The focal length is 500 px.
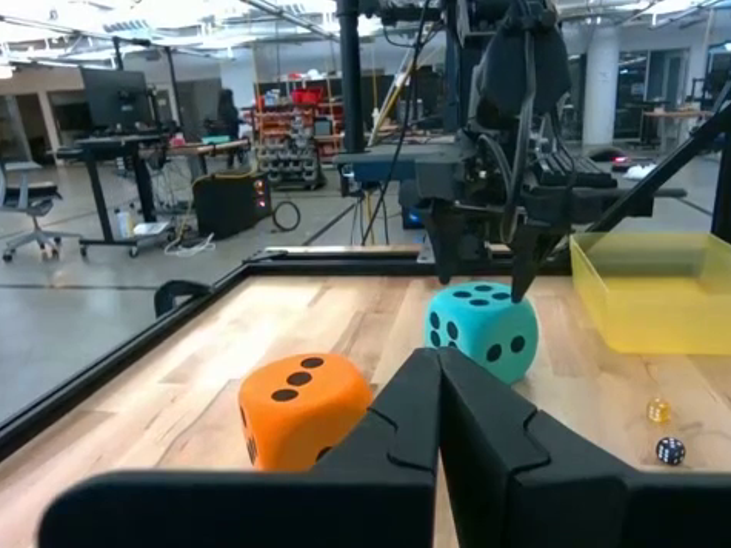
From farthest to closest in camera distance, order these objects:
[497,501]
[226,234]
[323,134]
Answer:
[323,134], [226,234], [497,501]

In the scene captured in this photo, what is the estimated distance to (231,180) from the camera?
4.701 m

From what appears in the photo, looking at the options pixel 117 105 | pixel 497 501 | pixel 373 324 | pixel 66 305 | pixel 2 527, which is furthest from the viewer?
pixel 117 105

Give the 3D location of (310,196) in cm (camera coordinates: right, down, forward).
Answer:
(-59.1, -84.0, 545.5)

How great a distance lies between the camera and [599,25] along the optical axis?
4018 millimetres

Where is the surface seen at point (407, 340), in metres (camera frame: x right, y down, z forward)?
(0.048, 0.076, 0.566)

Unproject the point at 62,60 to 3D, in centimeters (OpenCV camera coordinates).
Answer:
(-301.4, -212.4, 511.1)

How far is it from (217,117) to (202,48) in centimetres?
67.8

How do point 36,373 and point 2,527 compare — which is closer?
point 2,527

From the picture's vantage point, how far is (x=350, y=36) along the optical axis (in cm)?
118.5

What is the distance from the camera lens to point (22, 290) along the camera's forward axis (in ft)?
12.608

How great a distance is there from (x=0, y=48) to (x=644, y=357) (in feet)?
20.944

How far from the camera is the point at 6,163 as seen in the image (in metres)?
4.670

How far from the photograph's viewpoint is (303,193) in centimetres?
552.8

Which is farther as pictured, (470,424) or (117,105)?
(117,105)

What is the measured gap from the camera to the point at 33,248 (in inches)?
197.31

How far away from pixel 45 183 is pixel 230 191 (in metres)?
1.770

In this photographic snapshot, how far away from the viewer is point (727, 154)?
639 mm

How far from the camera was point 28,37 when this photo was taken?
16.463ft

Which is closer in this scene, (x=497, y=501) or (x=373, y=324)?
(x=497, y=501)

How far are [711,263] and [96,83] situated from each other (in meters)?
4.510

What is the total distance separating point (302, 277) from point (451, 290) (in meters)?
0.377

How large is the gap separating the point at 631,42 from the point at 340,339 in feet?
15.188
